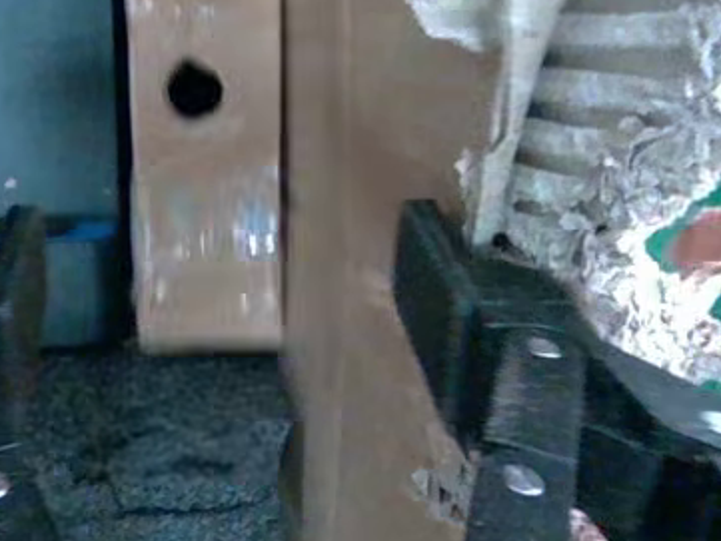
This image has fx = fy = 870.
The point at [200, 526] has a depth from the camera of 22.8 cm.
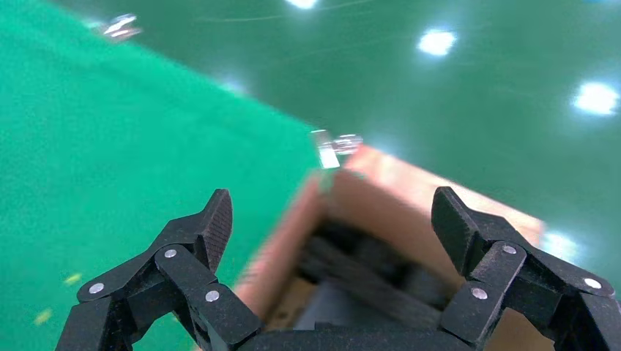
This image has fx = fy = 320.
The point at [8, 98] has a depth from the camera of 55.0 cm.
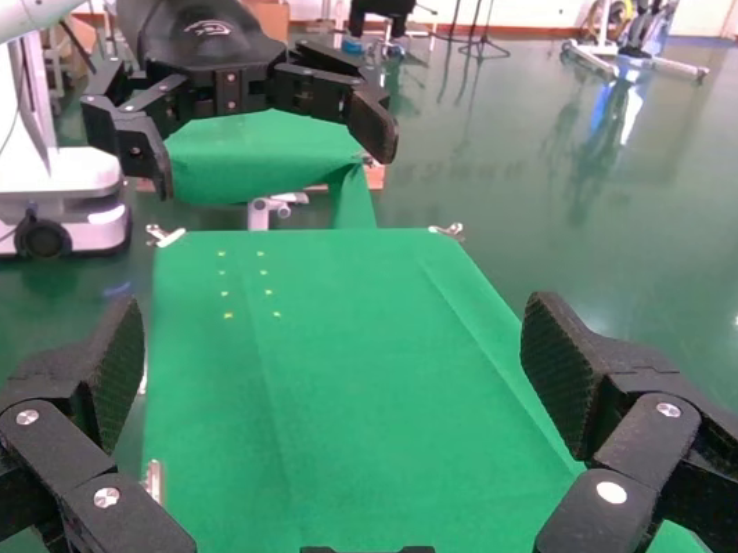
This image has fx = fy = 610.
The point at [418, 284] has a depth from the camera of 97.8 cm.
